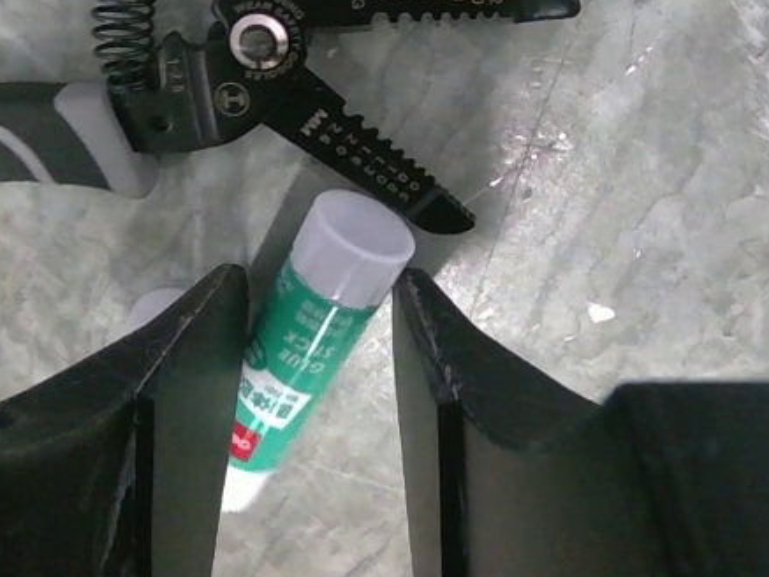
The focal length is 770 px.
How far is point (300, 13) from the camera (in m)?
0.119
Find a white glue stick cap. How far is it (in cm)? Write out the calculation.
Position in the image: (354, 241)
Endpoints: (303, 222), (398, 275)
Size in the image = sqrt((398 - 303)^2 + (275 - 222)^2) = 109 px
True size ≈ 1.9 cm
Distance from the camera = focal length * true size / size in the image = 770 * 1.9 / 109 = 13.4 cm
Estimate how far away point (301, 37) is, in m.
0.120
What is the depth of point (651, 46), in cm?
12.7
